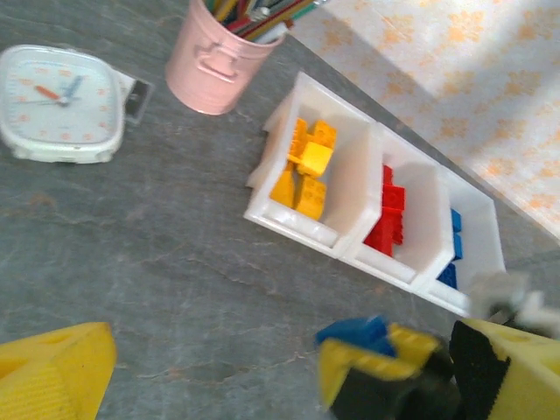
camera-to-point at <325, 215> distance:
42.6 centimetres
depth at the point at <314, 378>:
34.7 centimetres
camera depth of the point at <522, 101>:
57.9 centimetres
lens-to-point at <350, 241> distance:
37.5 centimetres
